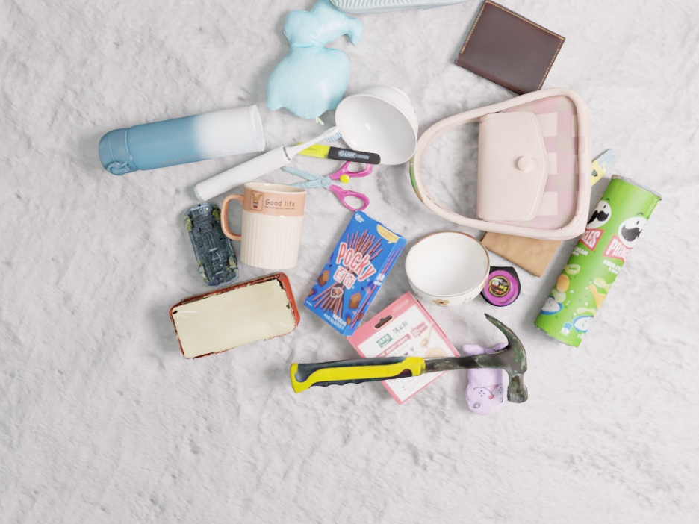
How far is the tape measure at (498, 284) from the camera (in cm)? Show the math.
Edges: (500, 266), (500, 306)
Actual size across the view ≈ 5.6 cm
Size in the image = 306 - 266 = 40 px
Focal length ≈ 690 px
Depth = focal length * actual size / size in the image = 690 * 5.6 / 40 = 96.6 cm
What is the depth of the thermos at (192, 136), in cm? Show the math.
Edges: (98, 154), (263, 127)
Actual size across the view ≈ 22.7 cm
Size in the image = sqrt((263 - 98)^2 + (154 - 127)^2) = 167 px
Depth = focal length * actual size / size in the image = 690 * 22.7 / 167 = 93.8 cm
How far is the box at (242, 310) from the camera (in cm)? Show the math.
Edges: (175, 333), (294, 299)
Actual size across the view ≈ 17.4 cm
Size in the image = sqrt((294 - 175)^2 + (333 - 299)^2) = 124 px
Depth = focal length * actual size / size in the image = 690 * 17.4 / 124 = 96.8 cm
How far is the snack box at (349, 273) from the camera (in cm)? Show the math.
Edges: (381, 223), (325, 322)
Actual size across the view ≈ 15.8 cm
Size in the image = sqrt((381 - 325)^2 + (322 - 223)^2) = 114 px
Depth = focal length * actual size / size in the image = 690 * 15.8 / 114 = 95.6 cm
